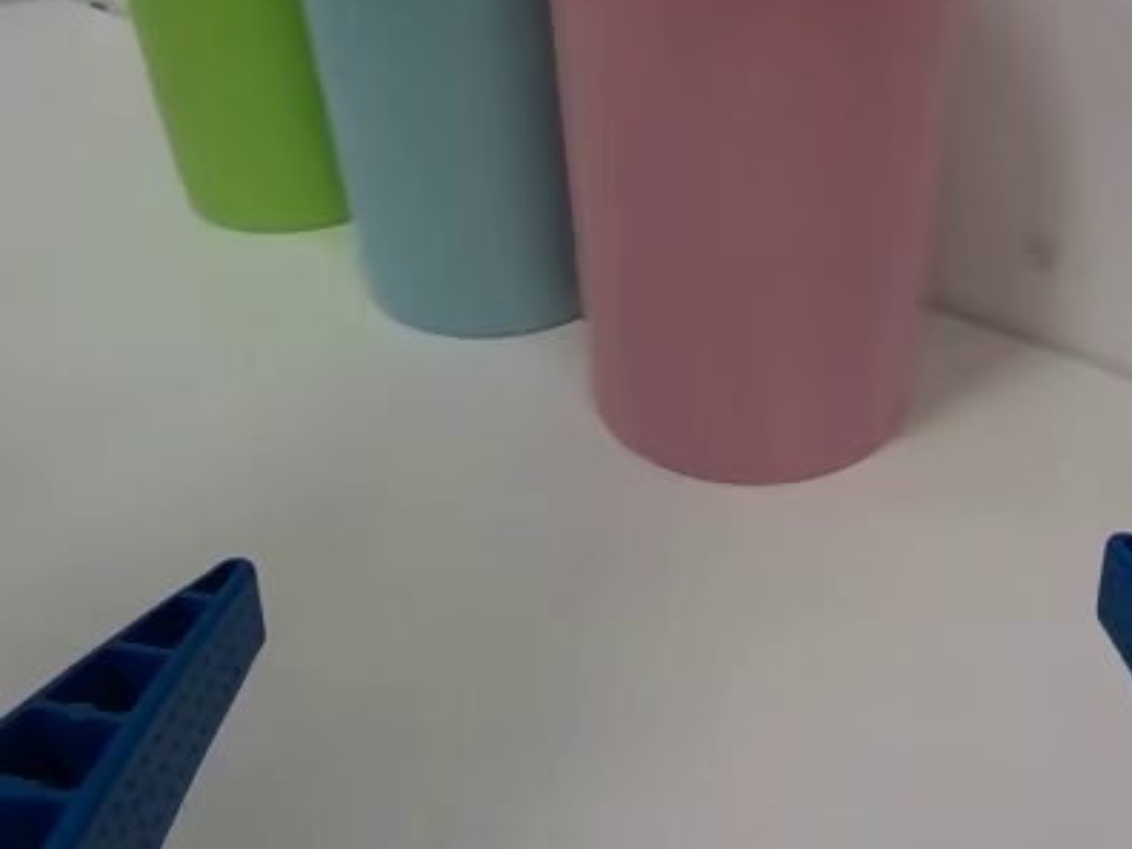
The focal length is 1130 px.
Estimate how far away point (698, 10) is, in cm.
35.7
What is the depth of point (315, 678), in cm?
38.9
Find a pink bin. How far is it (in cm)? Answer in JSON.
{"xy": [756, 112], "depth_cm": 37.6}
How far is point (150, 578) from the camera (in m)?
0.430
